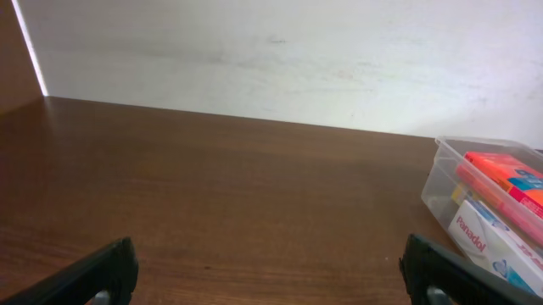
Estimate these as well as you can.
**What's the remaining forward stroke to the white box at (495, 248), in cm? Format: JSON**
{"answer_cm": 14.7}

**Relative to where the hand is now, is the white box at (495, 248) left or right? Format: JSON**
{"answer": "right"}

